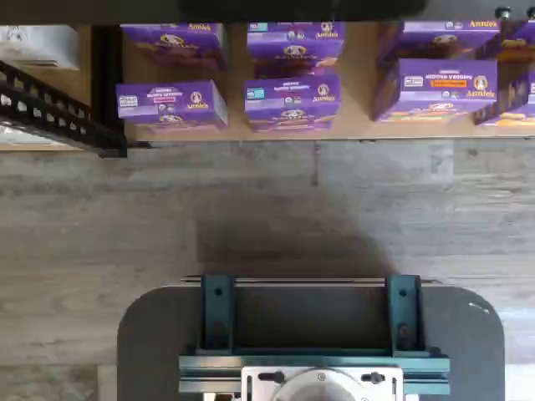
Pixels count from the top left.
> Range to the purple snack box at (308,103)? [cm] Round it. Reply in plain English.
From the look of it, the purple snack box at (308,103) is 72cm from the camera.
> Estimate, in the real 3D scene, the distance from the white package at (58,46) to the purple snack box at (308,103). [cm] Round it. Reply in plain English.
As the crow flies, the white package at (58,46) to the purple snack box at (308,103) is 43cm.
